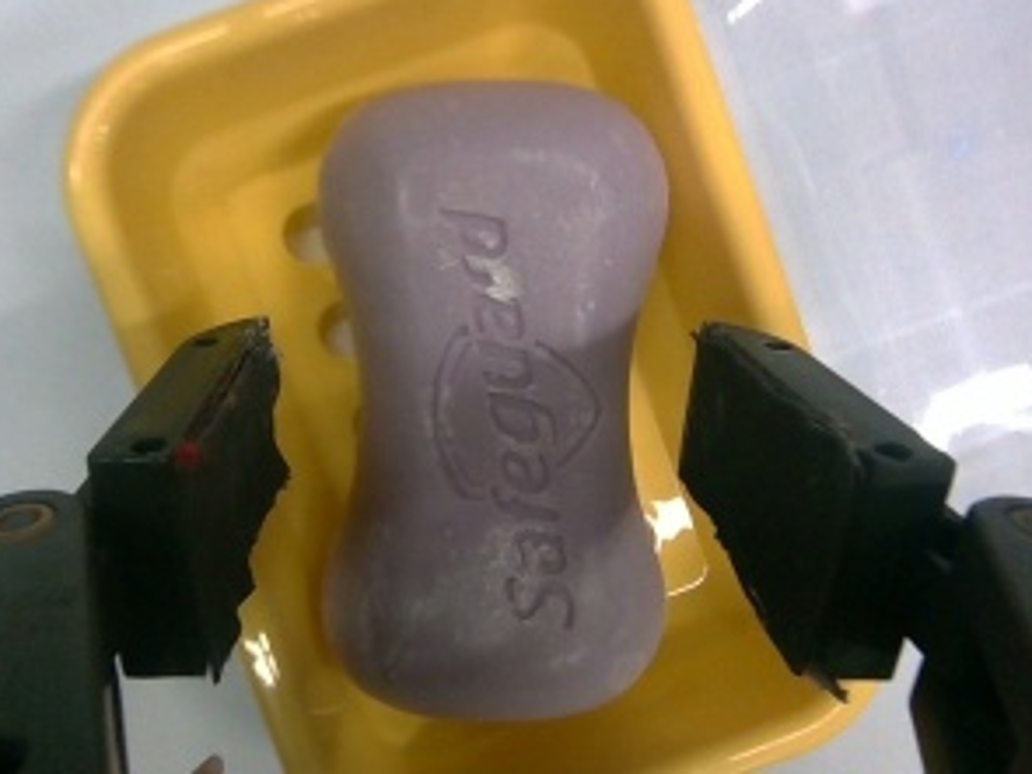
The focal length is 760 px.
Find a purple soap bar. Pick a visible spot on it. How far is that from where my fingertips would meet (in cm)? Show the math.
Where the fingertips would meet: pixel (477, 404), depth ≈ 11.4 cm
Purple soap bar: pixel (491, 180), depth ≈ 9.4 cm
Forward = object depth - fingertip depth = 9.4 - 11.4 = -2.0 cm
Right of the fingertips ≈ 0.0 cm
Down from the fingertips ≈ -2.9 cm
Straight-line distance = sqrt(forward^2 + right^2 + down^2) = sqrt((-2.0)^2 + 0.0^2 + (-2.9)^2) = 3.5 cm
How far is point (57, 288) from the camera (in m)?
0.143
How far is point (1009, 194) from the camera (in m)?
0.143
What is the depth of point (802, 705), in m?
0.119
